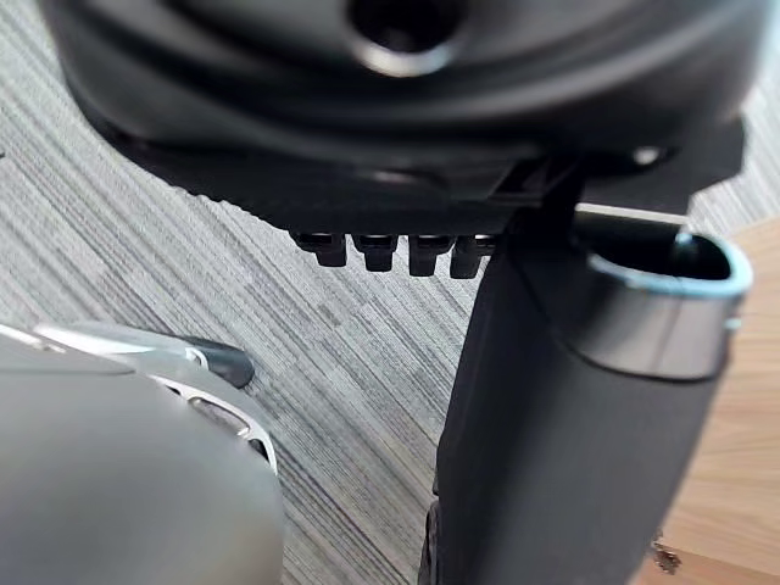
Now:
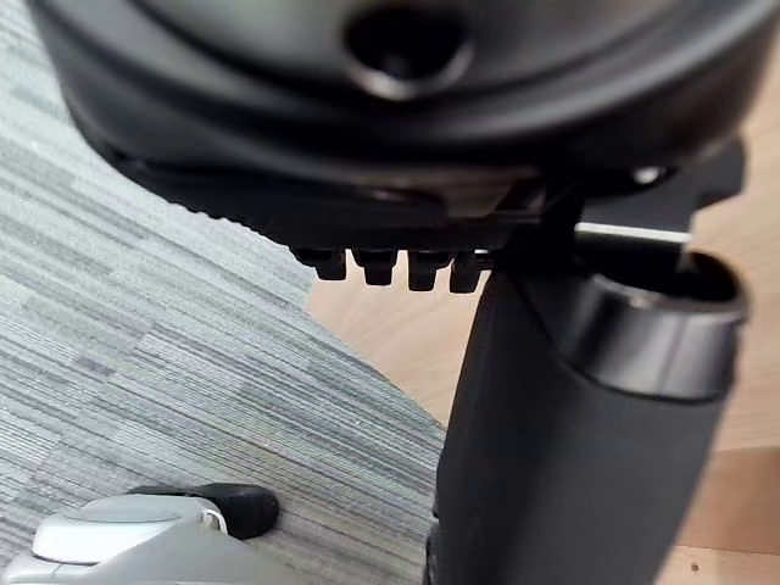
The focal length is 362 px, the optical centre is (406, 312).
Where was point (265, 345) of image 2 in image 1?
[442, 342]
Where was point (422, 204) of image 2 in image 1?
on the gripper
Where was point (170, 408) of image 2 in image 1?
[368, 366]
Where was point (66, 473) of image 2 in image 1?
[291, 387]
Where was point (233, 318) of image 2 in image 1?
[426, 311]
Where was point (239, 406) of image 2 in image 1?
[413, 384]
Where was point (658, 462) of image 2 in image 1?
moved
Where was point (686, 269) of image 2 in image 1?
on the gripper
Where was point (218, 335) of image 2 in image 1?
[413, 321]
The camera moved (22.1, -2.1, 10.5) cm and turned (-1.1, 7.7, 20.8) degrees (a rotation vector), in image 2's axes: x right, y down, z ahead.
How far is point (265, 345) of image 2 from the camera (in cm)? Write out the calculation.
Match in image 1: (442, 342)
Lens distortion: small
Without the rotation = (442, 342) rotated by (1.1, -7.7, -20.8) degrees = (401, 329)
Shift in x = 401 - 265 = 136 px
Pixels from centre = 401 - 406 = -5 px
Depth = (focal length × move right - pixels from centre × move ahead) / shift = (362 × 22.1 - (-5) × 10.5) / 136 = (8000.2 - (-52.5)) / 136 = 8052.7 / 136 = 59.2 cm
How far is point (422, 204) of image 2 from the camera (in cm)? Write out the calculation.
Match in image 1: it moves with the camera, so can't triangulate
Estimated depth ≈ 5.5 cm
